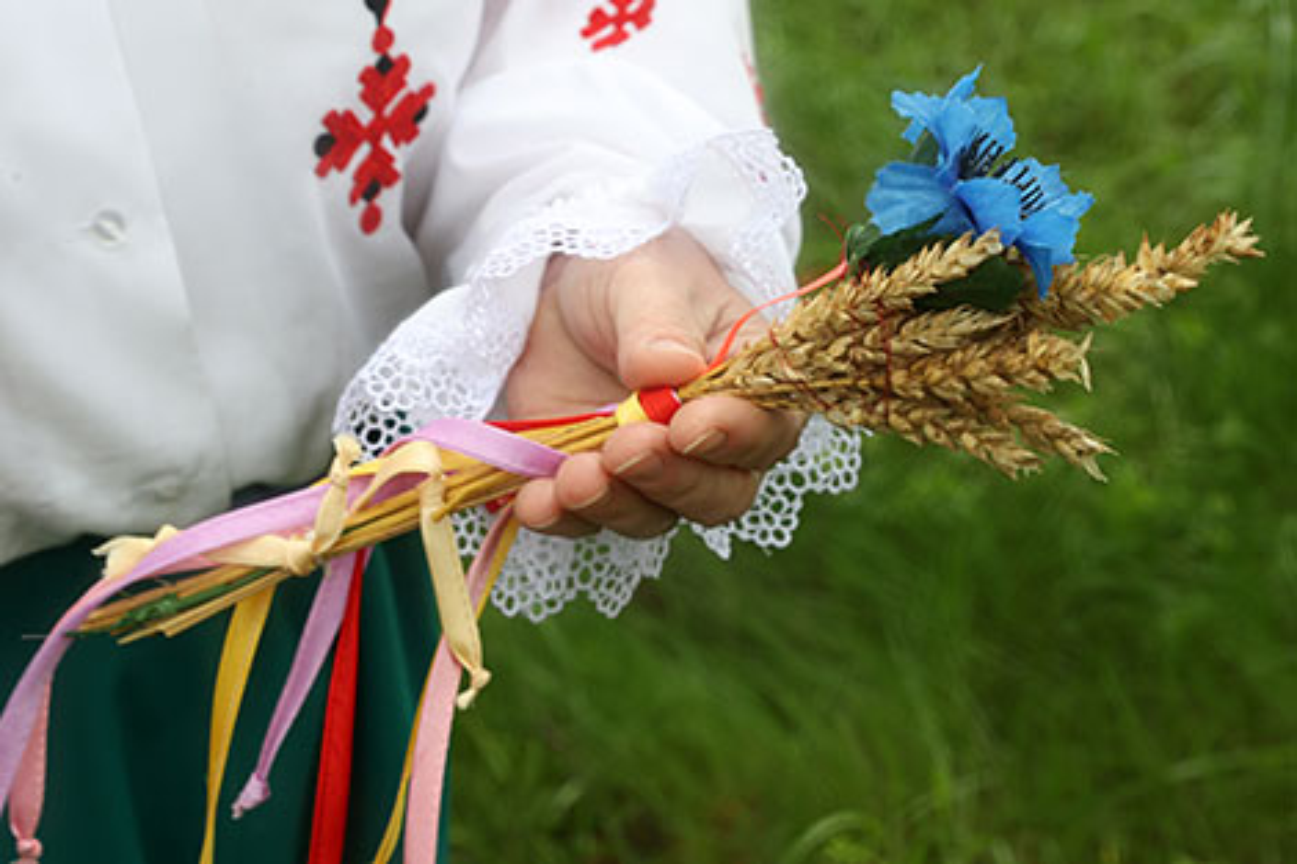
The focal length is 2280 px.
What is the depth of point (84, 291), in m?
0.634
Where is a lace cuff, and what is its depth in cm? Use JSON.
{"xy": [500, 318], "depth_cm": 69.5}
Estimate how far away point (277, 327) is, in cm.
68.9
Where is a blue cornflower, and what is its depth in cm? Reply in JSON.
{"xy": [978, 180], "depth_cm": 55.6}
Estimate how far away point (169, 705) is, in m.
0.719
